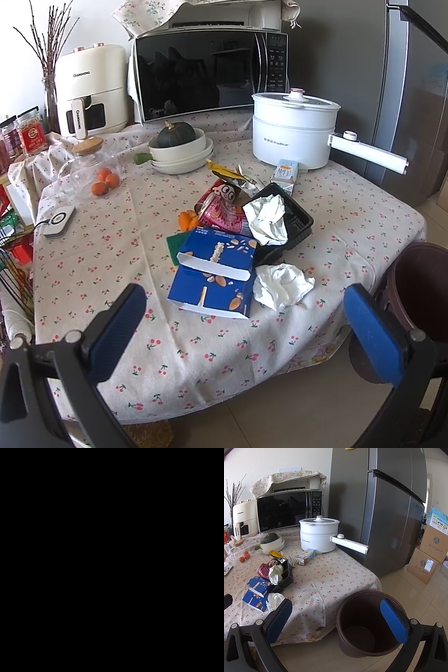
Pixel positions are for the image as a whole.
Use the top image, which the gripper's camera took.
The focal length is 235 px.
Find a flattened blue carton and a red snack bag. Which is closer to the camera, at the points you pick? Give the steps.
Flattened blue carton: at (214, 272), depth: about 28.8 cm
Red snack bag: at (221, 209), depth: about 33.4 cm
Comparison: 28.8 < 33.4
Closer to the camera: flattened blue carton
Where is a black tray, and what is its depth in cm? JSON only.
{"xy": [292, 219], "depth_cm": 35.9}
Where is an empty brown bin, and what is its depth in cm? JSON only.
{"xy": [437, 289], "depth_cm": 39.6}
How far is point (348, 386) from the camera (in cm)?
42.2
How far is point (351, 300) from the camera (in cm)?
9.9
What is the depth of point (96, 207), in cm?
45.0
